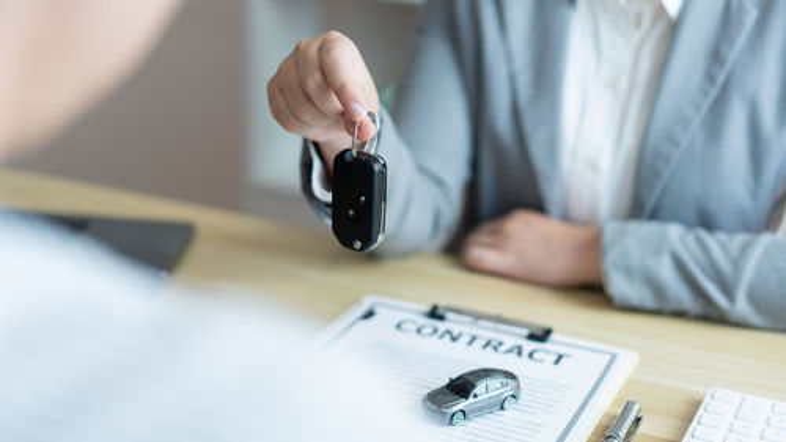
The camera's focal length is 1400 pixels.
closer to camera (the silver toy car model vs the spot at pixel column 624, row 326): the silver toy car model
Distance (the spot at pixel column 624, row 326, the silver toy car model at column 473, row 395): 224 mm
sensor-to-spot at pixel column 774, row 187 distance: 1263 mm
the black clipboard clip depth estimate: 1100 mm
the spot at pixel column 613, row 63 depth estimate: 1311 mm
